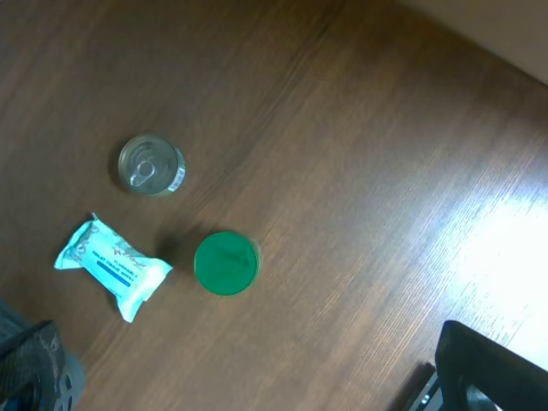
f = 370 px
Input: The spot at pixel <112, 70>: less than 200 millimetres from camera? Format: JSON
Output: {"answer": false}
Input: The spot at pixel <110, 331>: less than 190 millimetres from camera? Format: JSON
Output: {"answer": false}
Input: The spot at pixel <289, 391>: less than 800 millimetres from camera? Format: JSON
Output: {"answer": true}
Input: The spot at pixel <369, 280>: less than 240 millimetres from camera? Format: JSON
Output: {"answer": false}
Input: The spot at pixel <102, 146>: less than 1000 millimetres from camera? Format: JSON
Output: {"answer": true}
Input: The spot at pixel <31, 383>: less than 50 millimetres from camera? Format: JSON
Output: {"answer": false}
